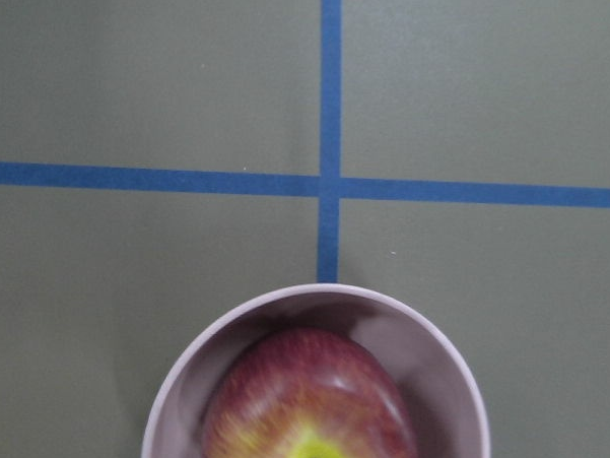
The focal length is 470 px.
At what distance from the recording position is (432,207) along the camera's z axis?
9.57 inches

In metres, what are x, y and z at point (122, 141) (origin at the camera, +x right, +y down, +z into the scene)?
(-0.087, -0.042, 0.224)

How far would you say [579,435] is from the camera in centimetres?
24.8

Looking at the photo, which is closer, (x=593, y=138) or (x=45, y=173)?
(x=45, y=173)

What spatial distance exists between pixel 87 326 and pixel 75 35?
0.454 ft

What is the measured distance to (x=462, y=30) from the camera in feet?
0.823

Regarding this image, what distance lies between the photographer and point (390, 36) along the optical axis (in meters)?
0.245

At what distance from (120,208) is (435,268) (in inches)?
6.23

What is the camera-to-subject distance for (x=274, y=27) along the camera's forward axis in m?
0.237

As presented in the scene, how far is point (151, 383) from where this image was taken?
0.220 meters

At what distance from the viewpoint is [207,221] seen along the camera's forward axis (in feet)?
0.745

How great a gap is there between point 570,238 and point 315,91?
15.6 centimetres

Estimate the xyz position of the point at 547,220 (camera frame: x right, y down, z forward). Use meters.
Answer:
(0.129, -0.004, 0.251)

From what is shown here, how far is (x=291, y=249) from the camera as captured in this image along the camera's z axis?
232 millimetres

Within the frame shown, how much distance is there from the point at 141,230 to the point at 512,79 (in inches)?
8.14

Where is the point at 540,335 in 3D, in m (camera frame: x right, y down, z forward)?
(0.123, 0.056, 0.247)

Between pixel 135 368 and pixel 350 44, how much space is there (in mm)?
191

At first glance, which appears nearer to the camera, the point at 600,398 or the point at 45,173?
the point at 45,173

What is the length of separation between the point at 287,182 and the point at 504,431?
6.64 inches

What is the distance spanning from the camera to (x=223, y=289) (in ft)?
0.743
